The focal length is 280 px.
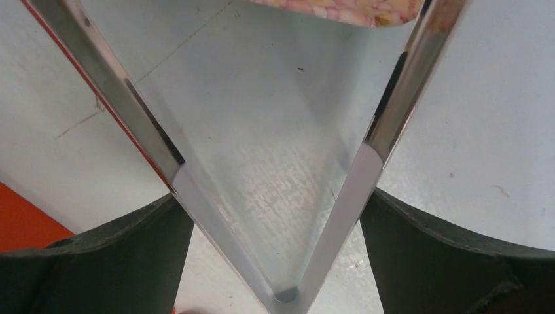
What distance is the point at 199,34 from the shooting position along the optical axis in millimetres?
115

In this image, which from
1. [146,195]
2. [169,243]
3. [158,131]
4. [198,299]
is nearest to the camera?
[169,243]

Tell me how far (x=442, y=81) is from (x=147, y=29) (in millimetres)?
133

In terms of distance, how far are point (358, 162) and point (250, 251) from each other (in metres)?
0.089

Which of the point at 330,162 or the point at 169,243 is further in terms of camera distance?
the point at 330,162

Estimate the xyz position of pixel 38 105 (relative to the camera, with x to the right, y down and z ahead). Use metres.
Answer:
(-0.108, -0.023, 0.125)

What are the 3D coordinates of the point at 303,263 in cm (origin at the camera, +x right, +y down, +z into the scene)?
(1.6, 7.2, 19.0)

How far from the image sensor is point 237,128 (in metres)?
0.137

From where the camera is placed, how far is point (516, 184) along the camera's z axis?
16.9 centimetres

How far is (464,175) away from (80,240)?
18.4cm

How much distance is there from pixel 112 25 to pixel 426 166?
0.545 feet

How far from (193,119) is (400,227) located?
0.100m

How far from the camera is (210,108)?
131 millimetres

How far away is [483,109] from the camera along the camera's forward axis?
14.2 cm

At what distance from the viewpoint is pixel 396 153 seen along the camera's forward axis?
152 millimetres

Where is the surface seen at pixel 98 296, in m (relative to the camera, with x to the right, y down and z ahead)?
(-0.044, 0.034, 0.068)

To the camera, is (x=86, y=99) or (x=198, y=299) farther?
(x=198, y=299)

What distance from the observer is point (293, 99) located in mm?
132

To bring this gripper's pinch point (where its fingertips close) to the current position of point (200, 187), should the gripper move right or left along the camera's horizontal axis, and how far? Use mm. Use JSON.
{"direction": "left", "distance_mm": 41}

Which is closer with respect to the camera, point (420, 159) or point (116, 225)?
point (116, 225)

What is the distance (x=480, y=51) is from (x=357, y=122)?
63mm

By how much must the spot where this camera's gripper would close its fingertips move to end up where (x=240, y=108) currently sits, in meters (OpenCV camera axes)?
(-0.017, -0.040, -0.017)

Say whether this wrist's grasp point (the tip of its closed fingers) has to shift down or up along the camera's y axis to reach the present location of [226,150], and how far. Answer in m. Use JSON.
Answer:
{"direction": "up", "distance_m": 0.020}

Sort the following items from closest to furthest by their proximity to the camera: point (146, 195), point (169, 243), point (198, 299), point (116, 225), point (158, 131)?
1. point (116, 225)
2. point (169, 243)
3. point (158, 131)
4. point (146, 195)
5. point (198, 299)

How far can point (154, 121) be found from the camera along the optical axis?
0.130 m

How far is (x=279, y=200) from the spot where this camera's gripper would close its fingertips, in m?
0.014

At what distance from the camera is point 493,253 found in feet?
0.203
